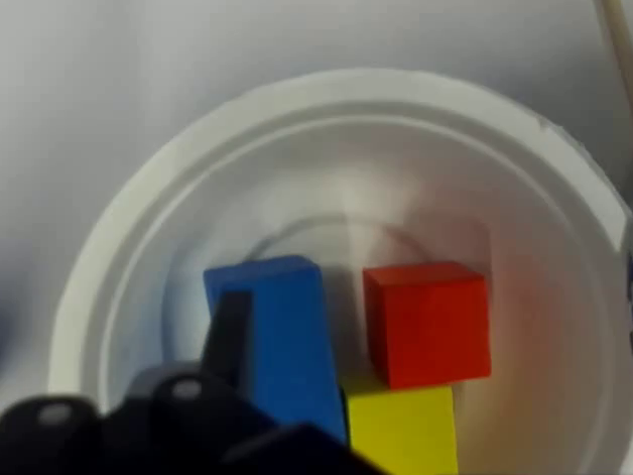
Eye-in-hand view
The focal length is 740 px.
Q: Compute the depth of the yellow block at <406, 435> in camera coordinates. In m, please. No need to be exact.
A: About 0.22 m
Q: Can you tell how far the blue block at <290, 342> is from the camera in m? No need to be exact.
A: About 0.21 m
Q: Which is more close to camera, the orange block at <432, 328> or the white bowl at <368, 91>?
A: The white bowl
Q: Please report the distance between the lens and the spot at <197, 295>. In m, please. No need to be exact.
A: About 0.23 m
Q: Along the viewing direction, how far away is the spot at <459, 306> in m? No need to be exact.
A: About 0.22 m
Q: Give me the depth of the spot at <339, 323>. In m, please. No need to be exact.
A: About 0.24 m
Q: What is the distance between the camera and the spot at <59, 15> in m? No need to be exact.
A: About 0.23 m
